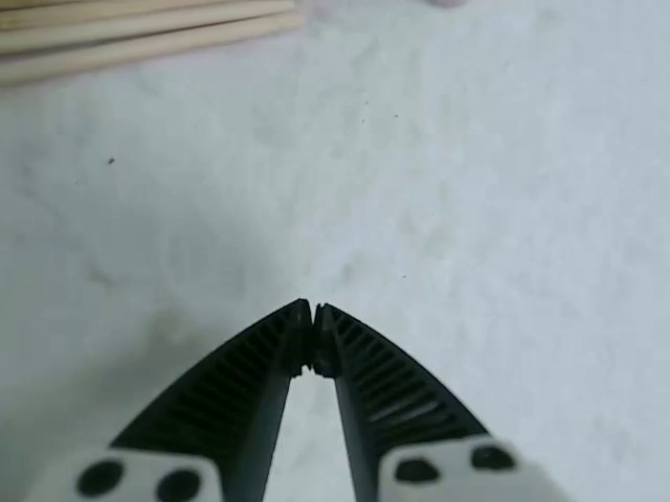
**I'm checking: the spot at pixel 150,211 further than 190 mm from the camera? Write 1 for yes and 0 for no.**
0

**Now determine: the spot at pixel 463,88 or the spot at pixel 109,195, which is farther from the camera? Answer in a sentence.**
The more distant is the spot at pixel 463,88.

**How far into the scene is the spot at pixel 594,207, counting from the camera? A rough figure will do. Answer in a sentence.**
That's 209 mm.

**Does the spot at pixel 28,368 sit beyond the 60 mm mark from the camera? Write 1 for yes and 0 for no.**
1

**Estimate depth: the spot at pixel 612,272. A rough figure will do. Answer in a sentence.**
I'd say 208 mm.

**What's the depth to the spot at pixel 499,214? A rough figure will do. Tell me briefly.**
Approximately 189 mm.

**Calculate the distance from the spot at pixel 463,88 to the spot at pixel 499,214. A rough figure will do. Answer in a sentence.**
I'd say 53 mm.

